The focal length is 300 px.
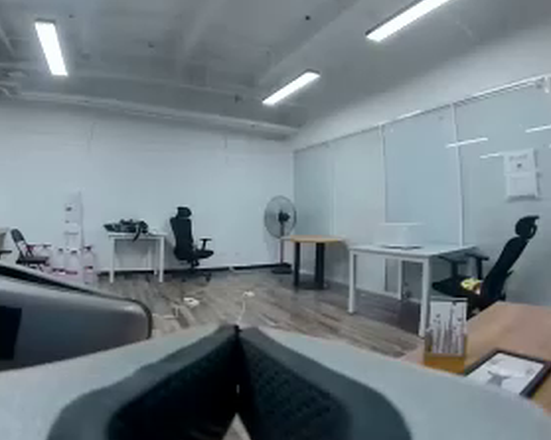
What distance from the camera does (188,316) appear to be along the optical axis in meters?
3.114

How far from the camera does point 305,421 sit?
76 millimetres

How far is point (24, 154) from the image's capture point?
3.718 m

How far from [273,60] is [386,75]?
6.105ft

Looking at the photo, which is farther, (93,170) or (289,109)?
(289,109)

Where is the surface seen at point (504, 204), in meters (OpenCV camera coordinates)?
(2.482, -0.107, 2.888)

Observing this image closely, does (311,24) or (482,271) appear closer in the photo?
(482,271)

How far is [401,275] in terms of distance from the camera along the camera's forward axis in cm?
399.2

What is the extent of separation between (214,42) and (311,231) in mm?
3696

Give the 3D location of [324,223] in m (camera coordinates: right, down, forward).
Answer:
(0.867, 0.074, 5.259)

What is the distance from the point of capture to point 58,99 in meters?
3.780

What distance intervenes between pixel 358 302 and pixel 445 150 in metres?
2.208

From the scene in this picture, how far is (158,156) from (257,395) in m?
5.328

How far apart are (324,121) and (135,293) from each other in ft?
14.073

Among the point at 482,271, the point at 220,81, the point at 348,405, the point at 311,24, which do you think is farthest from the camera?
the point at 220,81

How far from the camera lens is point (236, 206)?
5549mm

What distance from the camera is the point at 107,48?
378.2 cm

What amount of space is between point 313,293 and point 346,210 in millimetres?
1457

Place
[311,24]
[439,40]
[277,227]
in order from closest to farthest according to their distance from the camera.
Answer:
[439,40] → [311,24] → [277,227]

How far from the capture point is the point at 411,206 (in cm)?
388.5

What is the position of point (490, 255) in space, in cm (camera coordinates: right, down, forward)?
(236.6, 43.7, 300.5)

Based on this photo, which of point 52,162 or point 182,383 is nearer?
point 182,383

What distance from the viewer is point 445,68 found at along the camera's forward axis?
130.88 inches
